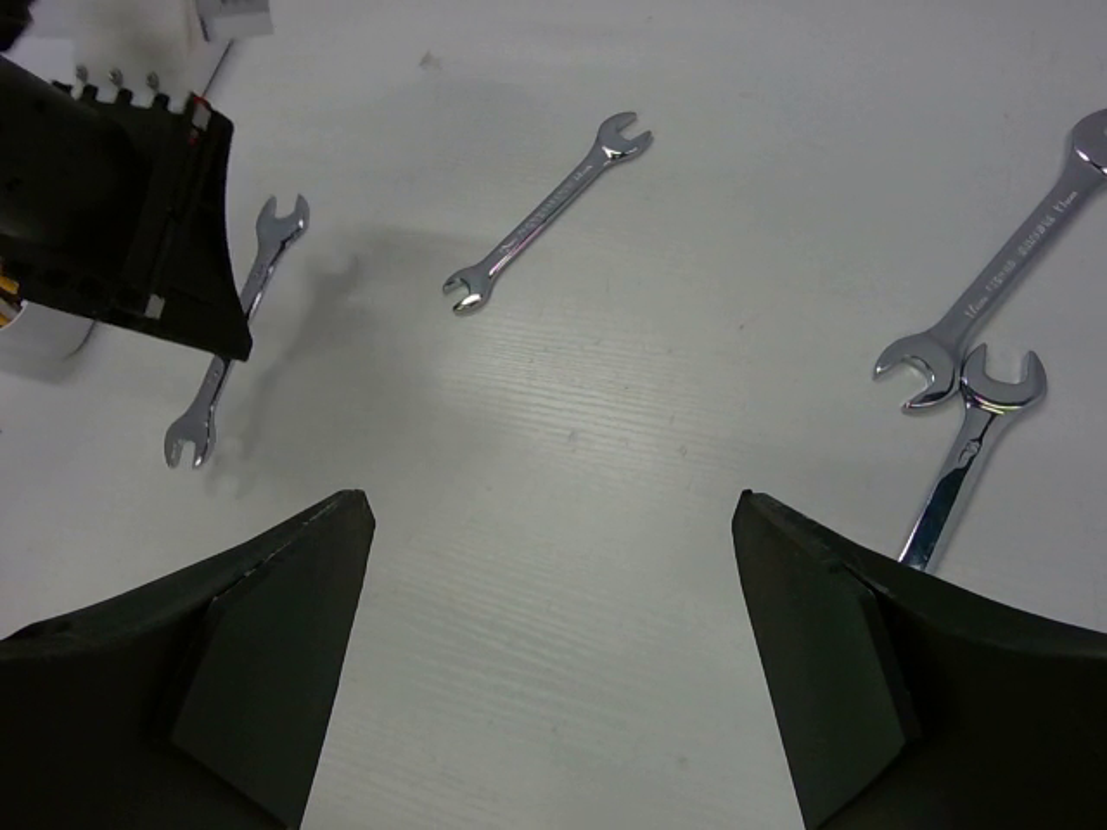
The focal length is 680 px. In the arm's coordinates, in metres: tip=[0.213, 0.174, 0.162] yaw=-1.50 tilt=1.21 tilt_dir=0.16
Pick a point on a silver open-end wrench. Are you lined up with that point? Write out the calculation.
Silver open-end wrench: pixel (936, 350)
Where the gripper would land, going straight down: (635, 581)
Error right in the image ≈ 0.137 m
Error up in the image ≈ 0.097 m
Image right, in the arm's axes = (cos(yaw), sin(yaw)) = (cos(-1.50), sin(-1.50)) = (0.071, -0.997)
Image up, in the arm's axes = (-sin(yaw), cos(yaw)) = (0.997, 0.071)
Move = error right · image right + error up · image up = 0.137 · (0.071, -0.997) + 0.097 · (0.997, 0.071) = (0.106, -0.130) m
Goal = tip + move = (0.213, 0.174) + (0.106, -0.130) = (0.319, 0.044) m
Distance to move = √(0.106² + (-0.130)²) = 0.168 m
Lined up (within 0.02 m)? 0.168 ≥ 0.02, so no
